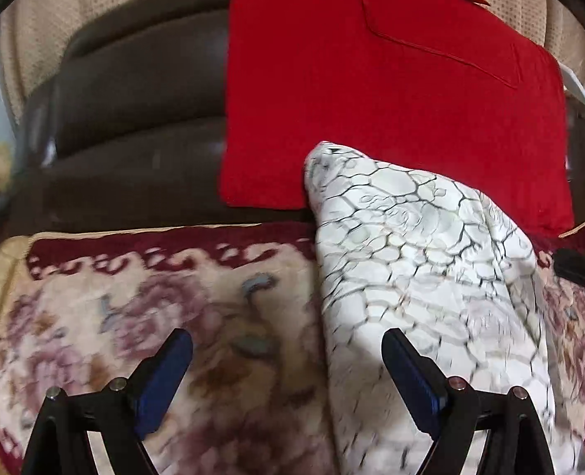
### Camera distance of the spot at pixel column 265, row 449? Measure in mm.
about 144 mm

### What's the distance to the spot at pixel column 358, row 317 from the camera position? Measure in mm.
about 167 mm

### Please determine how far apart the spot at pixel column 265, row 449 and the spot at pixel column 397, row 243 are. Measure in mm.
about 201 mm

### Could you estimate how far the spot at pixel column 99, row 163 is from the camera? Measure in mm.
about 354 mm

